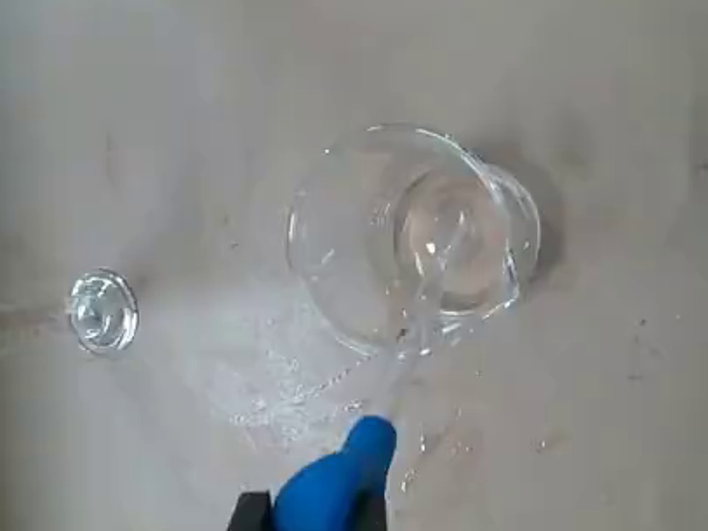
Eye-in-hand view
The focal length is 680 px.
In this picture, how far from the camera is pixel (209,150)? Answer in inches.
about 16.9 inches
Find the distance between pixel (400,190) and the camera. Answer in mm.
about 382 millimetres
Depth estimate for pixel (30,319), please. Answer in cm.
about 43.7 centimetres
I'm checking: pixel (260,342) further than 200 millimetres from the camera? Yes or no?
yes
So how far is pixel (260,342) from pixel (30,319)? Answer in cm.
about 15.4 centimetres
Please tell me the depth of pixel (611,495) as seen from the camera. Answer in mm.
about 350 millimetres
